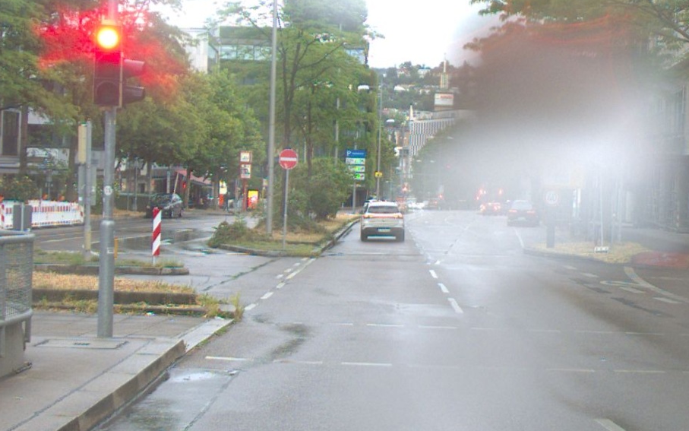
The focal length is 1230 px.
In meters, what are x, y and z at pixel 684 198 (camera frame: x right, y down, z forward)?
(20.43, -1.00, 72.74)

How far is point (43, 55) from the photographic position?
62.4m

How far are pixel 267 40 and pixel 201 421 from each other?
137 feet

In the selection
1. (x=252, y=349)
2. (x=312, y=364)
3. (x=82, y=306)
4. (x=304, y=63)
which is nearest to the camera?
(x=312, y=364)

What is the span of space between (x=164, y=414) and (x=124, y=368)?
1.40 m

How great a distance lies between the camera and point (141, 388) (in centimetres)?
1028

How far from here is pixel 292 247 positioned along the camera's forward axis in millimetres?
40058

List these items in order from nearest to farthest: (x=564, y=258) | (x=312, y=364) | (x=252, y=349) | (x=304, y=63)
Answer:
(x=312, y=364)
(x=252, y=349)
(x=564, y=258)
(x=304, y=63)

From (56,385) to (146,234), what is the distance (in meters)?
18.3

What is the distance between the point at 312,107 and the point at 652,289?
34490 millimetres

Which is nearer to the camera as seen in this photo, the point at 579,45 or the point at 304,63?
the point at 579,45

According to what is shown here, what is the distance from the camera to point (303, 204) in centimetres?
5023

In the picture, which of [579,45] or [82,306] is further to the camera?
[579,45]

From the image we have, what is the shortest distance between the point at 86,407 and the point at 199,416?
928 millimetres

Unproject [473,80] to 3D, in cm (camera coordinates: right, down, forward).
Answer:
(441, -441, 4180)

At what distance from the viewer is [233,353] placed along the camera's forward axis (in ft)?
42.8

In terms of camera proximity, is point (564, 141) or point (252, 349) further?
point (564, 141)

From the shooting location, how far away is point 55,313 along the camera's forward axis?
1635 cm

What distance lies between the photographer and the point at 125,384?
9.86 metres

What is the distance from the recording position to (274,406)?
9.78m

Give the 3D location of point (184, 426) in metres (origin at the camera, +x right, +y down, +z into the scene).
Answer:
(-1.13, 1.43, 8.80)

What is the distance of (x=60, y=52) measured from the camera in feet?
205

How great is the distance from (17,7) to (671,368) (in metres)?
44.0
